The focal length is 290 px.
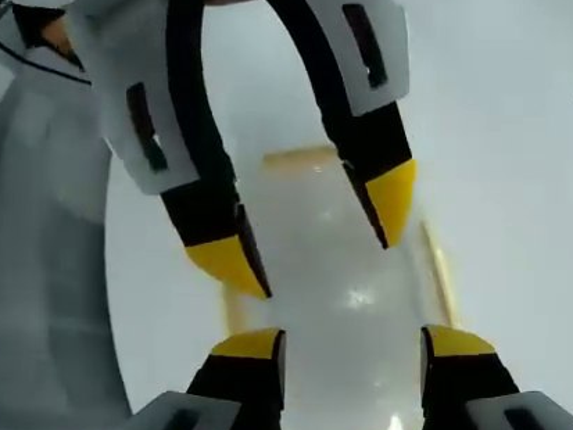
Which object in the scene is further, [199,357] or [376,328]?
[199,357]

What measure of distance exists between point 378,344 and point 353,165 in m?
0.153

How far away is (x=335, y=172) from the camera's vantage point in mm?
241

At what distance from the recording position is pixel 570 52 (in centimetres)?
23.3

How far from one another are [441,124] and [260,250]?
199mm

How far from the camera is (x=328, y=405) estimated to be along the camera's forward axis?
0.603 feet

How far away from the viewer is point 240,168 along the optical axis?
0.263 metres

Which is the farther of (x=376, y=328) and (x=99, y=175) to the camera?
(x=99, y=175)

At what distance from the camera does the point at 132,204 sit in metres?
0.280

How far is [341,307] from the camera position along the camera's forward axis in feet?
0.673

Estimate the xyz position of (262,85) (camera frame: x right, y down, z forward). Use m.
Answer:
(-0.030, -0.138, 0.296)

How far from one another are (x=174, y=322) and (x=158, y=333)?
0.022m

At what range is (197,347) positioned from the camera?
22.0 centimetres

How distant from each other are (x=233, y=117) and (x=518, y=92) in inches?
12.47

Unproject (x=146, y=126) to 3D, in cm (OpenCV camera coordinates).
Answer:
(-4.2, -2.4, 7.7)

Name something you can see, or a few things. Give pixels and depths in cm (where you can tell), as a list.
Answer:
- container (335,265): 21.6 cm
- chair (27,307)
- yellow latch (437,273): 19.5 cm

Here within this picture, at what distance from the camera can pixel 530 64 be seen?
9.37 inches

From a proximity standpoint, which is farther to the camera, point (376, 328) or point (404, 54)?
point (376, 328)
